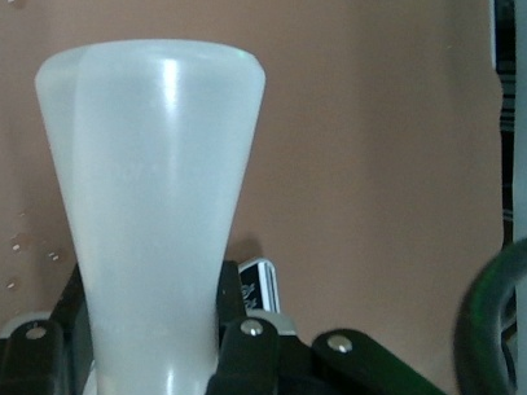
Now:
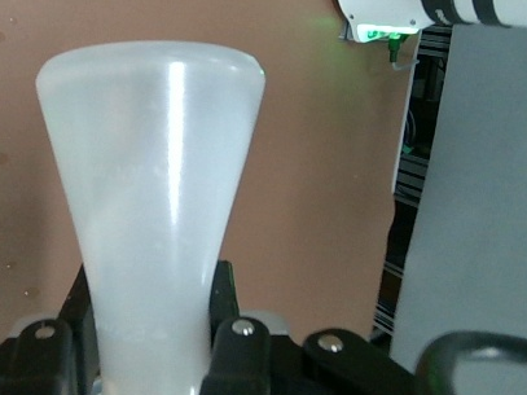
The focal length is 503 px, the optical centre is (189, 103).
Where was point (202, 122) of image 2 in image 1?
moved
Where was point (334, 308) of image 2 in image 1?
[454, 215]
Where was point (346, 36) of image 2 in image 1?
out of view
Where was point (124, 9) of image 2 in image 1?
out of view
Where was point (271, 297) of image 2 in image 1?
[378, 198]
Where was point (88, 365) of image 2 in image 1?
on the gripper
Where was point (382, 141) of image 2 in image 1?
[470, 6]
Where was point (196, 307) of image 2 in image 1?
moved
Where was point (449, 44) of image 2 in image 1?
out of view
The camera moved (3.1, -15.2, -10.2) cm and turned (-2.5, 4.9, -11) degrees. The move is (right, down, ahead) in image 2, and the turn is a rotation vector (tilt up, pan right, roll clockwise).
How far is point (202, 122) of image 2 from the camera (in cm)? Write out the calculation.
Match in image 1: it moved, so can't triangulate
Depth by eye ~ 11.6 cm
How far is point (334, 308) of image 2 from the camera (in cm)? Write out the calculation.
Match in image 1: (454, 215)
Lens distortion: small
Without the rotation = (454, 215) rotated by (2.5, -4.9, 11) degrees = (377, 231)
Shift in y = 231 - 308 = -77 px
Pixels from centre = 231 - 103 = 128 px
Depth = (focal length * move down - pixels from centre * move ahead) / shift = (503 * (-15.2) - 128 * (-10.2)) / (-77) = (-7645.6 - (-1305.6)) / (-77) = -6340 / (-77) = 82.3 cm
